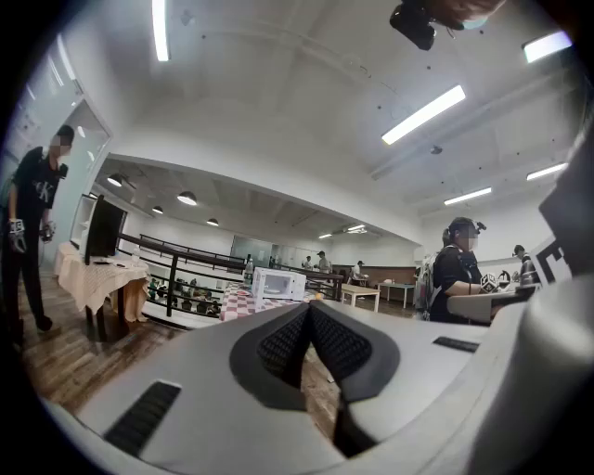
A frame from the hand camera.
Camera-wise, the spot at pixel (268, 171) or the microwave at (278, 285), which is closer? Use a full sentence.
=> Weighing the spot at pixel (268, 171) against the microwave at (278, 285) for camera distance, the nearer is the microwave at (278, 285).
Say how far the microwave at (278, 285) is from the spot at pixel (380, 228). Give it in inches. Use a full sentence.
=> Going straight from the microwave at (278, 285) to the spot at pixel (380, 228) covers 102.3 in.
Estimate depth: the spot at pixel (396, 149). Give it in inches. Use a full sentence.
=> Looking through the camera, the spot at pixel (396, 149) is about 91.9 in away.
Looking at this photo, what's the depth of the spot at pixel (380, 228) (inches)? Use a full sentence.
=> The range from the camera to the spot at pixel (380, 228) is 115.8 in.
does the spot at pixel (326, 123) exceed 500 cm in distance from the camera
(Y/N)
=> N.
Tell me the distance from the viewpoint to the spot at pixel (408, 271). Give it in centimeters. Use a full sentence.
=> The camera is separated from the spot at pixel (408, 271) by 437.5 cm.
